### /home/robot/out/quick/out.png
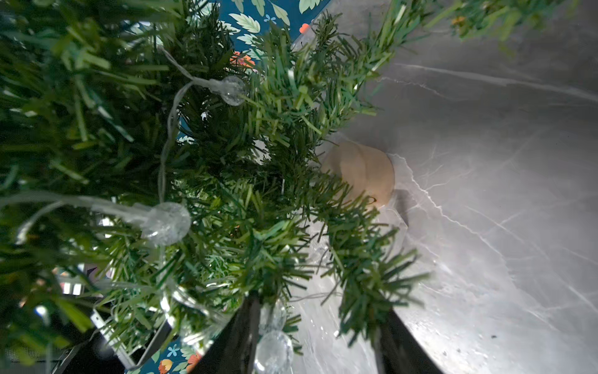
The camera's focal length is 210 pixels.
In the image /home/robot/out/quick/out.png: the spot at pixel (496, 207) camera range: 6.6 inches
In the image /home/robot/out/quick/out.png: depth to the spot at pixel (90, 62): 2.6 inches
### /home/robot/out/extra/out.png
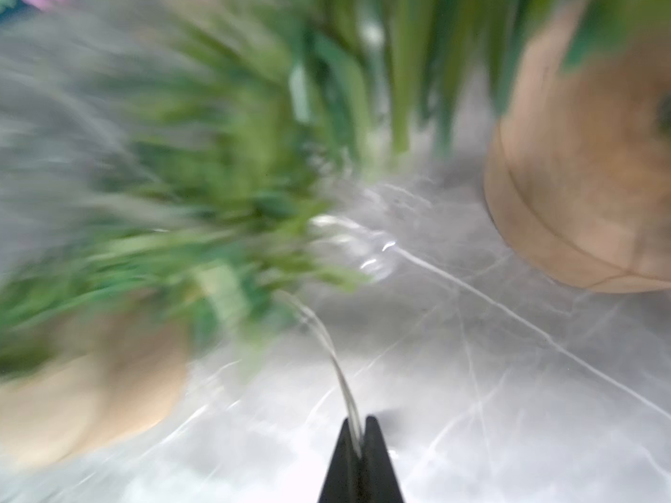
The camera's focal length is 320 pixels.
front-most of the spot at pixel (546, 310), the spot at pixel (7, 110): the spot at pixel (546, 310)
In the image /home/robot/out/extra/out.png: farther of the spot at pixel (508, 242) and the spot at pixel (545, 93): the spot at pixel (508, 242)
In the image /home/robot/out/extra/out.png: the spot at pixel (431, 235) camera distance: 6.7 inches
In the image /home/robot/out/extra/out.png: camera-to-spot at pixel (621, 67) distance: 4.0 inches
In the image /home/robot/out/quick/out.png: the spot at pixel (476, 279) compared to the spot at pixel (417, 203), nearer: the spot at pixel (476, 279)
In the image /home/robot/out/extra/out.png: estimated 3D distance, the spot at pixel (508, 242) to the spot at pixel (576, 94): 2.7 inches
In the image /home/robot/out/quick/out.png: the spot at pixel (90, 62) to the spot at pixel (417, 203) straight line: 9.7 inches
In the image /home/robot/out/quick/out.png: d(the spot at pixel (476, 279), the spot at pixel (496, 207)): 2.3 inches
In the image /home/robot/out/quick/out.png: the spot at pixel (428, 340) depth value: 7.8 inches
